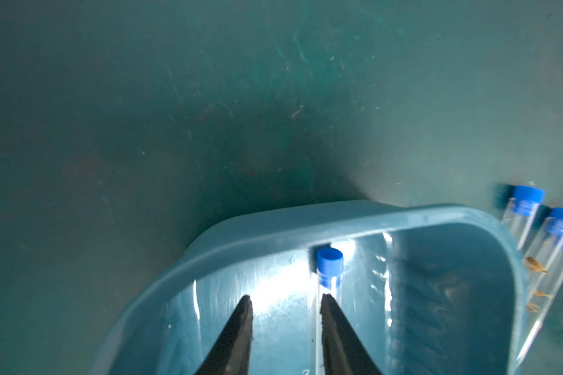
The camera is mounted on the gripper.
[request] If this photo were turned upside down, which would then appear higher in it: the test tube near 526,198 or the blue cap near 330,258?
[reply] the blue cap
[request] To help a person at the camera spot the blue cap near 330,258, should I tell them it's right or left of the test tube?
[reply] left
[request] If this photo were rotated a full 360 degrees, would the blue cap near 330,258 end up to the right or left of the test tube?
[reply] left
